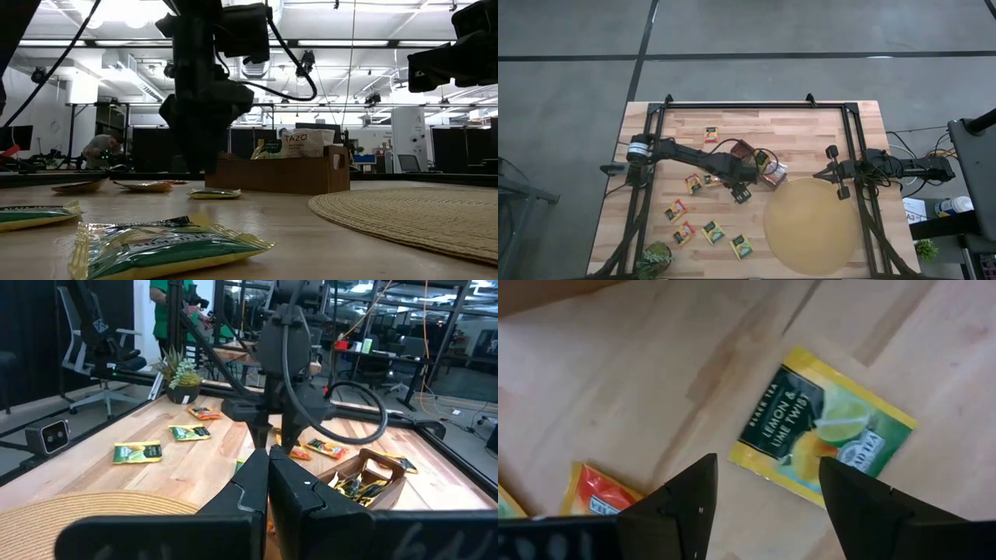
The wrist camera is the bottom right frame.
> Does the TCP fall short of the green-yellow sachet @ x=823, y=426 after 3.6 centimeters along its heading?
No.
> Tell me whether the green-yellow sachet @ x=823, y=426 sits left of the fingers.
No.
